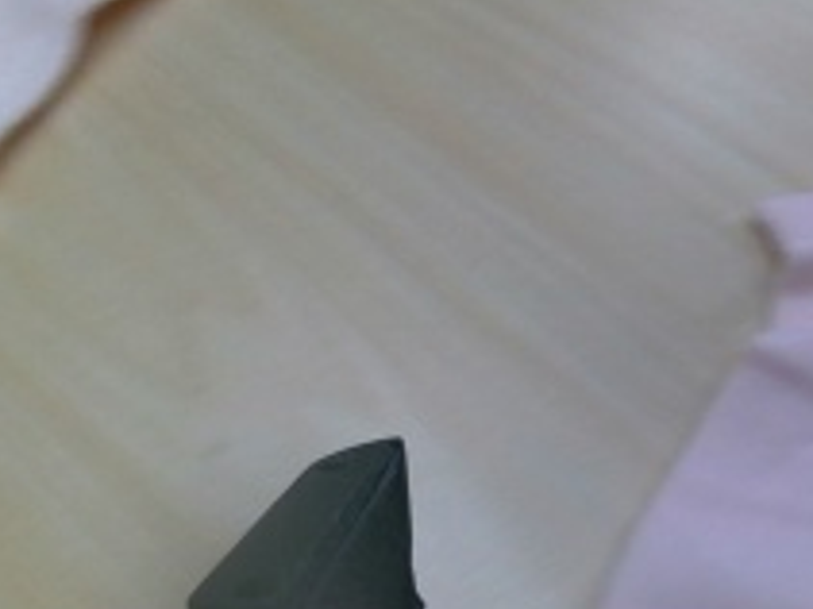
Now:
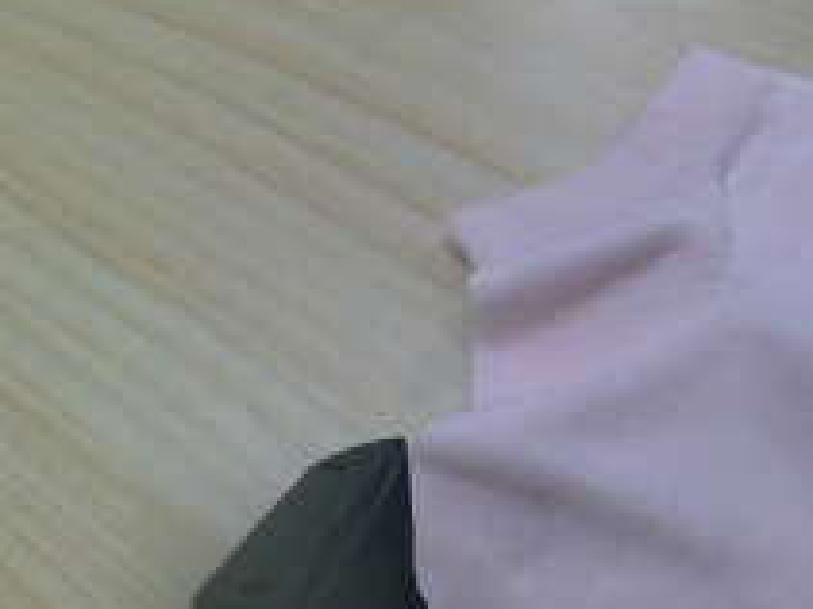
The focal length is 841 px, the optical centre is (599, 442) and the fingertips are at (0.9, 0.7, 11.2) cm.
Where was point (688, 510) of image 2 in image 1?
out of view
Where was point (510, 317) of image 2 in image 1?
[808, 276]
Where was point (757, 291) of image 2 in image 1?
out of view
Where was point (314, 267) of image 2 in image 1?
[649, 219]
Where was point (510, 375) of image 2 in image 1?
[801, 316]
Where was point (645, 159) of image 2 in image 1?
out of view
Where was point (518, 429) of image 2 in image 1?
out of view
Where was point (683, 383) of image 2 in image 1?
out of view
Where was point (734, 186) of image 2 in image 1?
out of view
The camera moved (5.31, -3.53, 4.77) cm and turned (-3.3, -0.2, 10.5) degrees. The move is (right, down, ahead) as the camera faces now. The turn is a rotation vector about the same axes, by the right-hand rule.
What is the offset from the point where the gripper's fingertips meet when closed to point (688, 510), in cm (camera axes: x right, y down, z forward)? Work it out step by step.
Match in image 1: out of view, so can't triangulate
Depth ≈ 12.2 cm
Right of the camera = (x − centre x) × depth ÷ focal length = (688 − 599) × 12.2 ÷ 841 = 1.3 cm
Down from the camera = (y − centre y) × depth ÷ focal length = (510 − 442) × 12.2 ÷ 841 = 1.0 cm
From the fingertips = (right, down, depth) − fingertips = (1.3, 1.0, 12.2) − (0.9, 0.7, 11.2) = (0.4, 0.3, 1.0) cm
Would closing now pinch that exact spot? maybe
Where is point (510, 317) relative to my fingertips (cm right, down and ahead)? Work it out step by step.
Match in image 1: (808, 276)
Lens distortion: small
Corrected for the turn = (808, 276) rotated by (3.3, 0.2, -10.5) degrees = (775, 189)
Parallax in x = 775 − 510 = 265 px
Pixels from centre = 775 − 599 = 176 px
Depth = (focal length × move right − pixels from centre × move ahead) ÷ parallax = (841 × 5.31 − 176 × 4.77) ÷ 265 = (4465.71 − 839.52) ÷ 265 = 3626.19 ÷ 265 = 13.7 cm
Right of the camera = (x − centre x) × depth ÷ focal length = (510 − 599) × 13.7 ÷ 841 = -1.4 cm
Down from the camera = (y − centre y) × depth ÷ focal length = (317 − 442) × 13.7 ÷ 841 = -2.0 cm
From the fingertips = (right, down, depth) − fingertips = (-1.4, -2.0, 13.7) − (0.9, 0.7, 11.2) = (-2.3, -2.7, 2.5) cm
Would closing now pinch that exact spot? no
